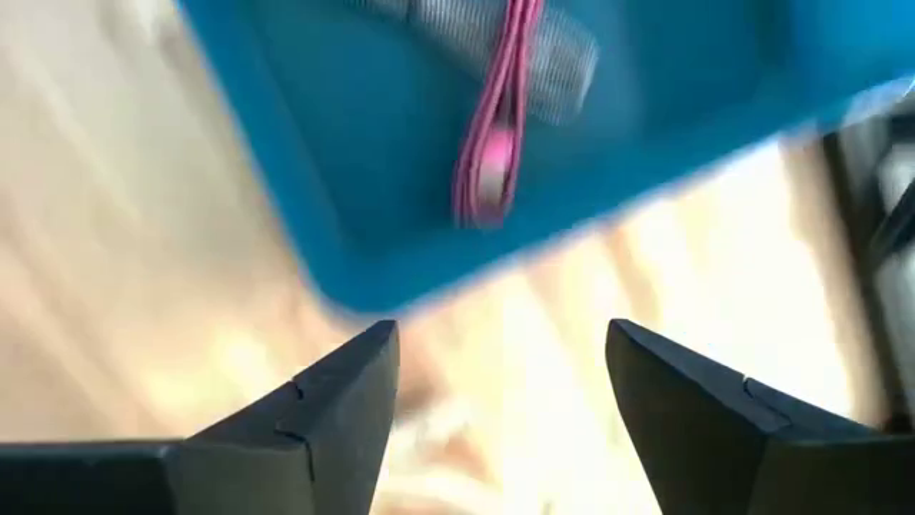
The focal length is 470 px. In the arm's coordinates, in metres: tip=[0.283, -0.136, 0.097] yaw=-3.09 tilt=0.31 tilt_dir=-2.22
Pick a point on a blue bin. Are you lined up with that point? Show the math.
Blue bin: at (722, 70)
Where the gripper would land: (441, 270)
Gap right in the picture ≈ 0.140 m
Gap up in the picture ≈ 0.097 m
Picture right, in the arm's axes = (cos(yaw), sin(yaw)) = (cos(-3.09), sin(-3.09)) = (-0.999, -0.052)
Picture up, in the arm's axes = (-sin(yaw), cos(yaw)) = (0.052, -0.999)
Move = gap right × picture right + gap up × picture up = 0.140 × (-0.999, -0.052) + 0.097 × (0.052, -0.999) = (-0.135, -0.104) m
Goal = tip + move = (0.283, -0.136) + (-0.135, -0.104) = (0.148, -0.240) m
Distance to move = √((-0.135)² + (-0.104)²) = 0.170 m
Lined up (within 0.02 m)? 0.170 ≥ 0.02, so no
